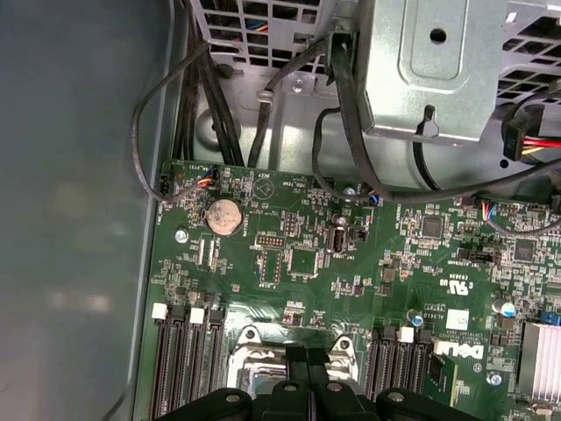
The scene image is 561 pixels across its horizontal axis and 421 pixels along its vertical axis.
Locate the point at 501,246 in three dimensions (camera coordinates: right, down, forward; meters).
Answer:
(0.133, 0.018, 0.206)

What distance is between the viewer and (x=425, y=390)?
0.649ft

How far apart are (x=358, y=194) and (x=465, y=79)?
92mm

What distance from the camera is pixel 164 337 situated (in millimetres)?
198

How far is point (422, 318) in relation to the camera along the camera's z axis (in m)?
0.206

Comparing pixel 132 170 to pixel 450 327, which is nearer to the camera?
pixel 132 170

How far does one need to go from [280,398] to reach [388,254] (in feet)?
0.414

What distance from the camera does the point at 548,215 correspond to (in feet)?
0.681

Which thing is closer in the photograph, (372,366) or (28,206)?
(28,206)

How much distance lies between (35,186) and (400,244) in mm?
179

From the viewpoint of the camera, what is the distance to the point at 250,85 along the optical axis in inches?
8.72

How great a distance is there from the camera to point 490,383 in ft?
0.679

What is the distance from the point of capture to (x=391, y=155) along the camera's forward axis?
0.718 feet

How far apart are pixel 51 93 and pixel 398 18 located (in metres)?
0.118

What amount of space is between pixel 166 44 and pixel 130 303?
0.470 ft

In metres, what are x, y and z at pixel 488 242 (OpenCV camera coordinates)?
(0.125, 0.016, 0.206)

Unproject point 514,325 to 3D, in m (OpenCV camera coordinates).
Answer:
(0.143, 0.067, 0.208)

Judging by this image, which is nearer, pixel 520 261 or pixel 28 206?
pixel 28 206

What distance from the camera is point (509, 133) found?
169 millimetres

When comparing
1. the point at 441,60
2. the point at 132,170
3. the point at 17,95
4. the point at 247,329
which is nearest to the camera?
the point at 17,95

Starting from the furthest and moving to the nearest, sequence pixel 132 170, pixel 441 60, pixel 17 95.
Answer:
1. pixel 132 170
2. pixel 441 60
3. pixel 17 95

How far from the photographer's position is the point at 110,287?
0.159 meters

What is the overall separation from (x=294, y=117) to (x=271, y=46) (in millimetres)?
46
